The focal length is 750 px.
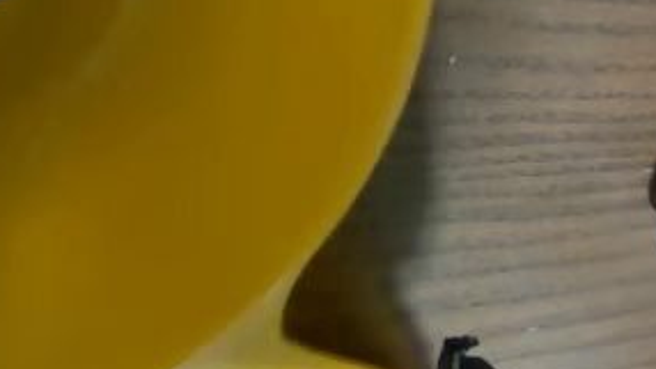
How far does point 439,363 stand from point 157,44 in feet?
0.256

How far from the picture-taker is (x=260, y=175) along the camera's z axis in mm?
71

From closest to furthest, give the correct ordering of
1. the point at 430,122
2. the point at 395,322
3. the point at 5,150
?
the point at 5,150
the point at 430,122
the point at 395,322

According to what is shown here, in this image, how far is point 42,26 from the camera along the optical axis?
0.063 m

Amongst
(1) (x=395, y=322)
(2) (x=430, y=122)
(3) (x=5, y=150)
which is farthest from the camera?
(1) (x=395, y=322)

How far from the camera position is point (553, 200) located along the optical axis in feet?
0.356

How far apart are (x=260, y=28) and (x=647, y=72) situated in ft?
0.192

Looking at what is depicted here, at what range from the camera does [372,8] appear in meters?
0.067

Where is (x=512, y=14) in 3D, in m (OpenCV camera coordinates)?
(0.021, -0.019, 0.083)

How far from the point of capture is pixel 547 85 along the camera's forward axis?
93mm

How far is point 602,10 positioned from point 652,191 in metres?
0.041

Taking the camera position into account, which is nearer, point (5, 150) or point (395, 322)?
point (5, 150)

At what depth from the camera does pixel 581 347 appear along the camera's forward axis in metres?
0.142

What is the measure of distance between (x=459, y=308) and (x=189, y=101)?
64mm

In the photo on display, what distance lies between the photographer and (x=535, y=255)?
11.6 centimetres

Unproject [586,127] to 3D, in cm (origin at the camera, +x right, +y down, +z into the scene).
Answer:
(3.5, -0.8, 10.1)

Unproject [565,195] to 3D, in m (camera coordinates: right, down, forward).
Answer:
(0.034, 0.002, 0.109)

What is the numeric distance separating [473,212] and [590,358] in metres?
0.061

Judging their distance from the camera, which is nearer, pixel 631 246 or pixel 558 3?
pixel 558 3

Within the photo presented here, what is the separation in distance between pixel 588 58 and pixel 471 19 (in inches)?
0.81

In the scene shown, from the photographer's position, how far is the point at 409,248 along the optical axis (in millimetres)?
102

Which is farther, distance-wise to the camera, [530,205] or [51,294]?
[530,205]

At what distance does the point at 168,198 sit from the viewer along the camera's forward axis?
0.070 m
